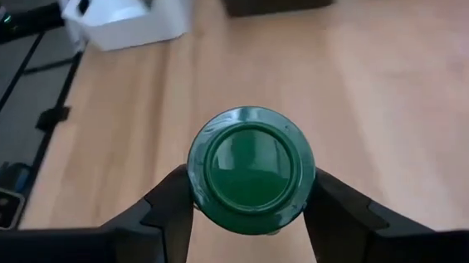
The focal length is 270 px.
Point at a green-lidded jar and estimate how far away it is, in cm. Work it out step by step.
Location: (251, 165)
Opposite edges: (190, 150), (309, 190)
Size in the image = sqrt((309 - 190)^2 + (190 - 150)^2) = 126 px
True size ≈ 4.1 cm
Depth = focal length * true size / size in the image = 270 * 4.1 / 126 = 8.8 cm
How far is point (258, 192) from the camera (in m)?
0.085
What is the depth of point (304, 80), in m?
0.337
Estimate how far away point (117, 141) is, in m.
0.365
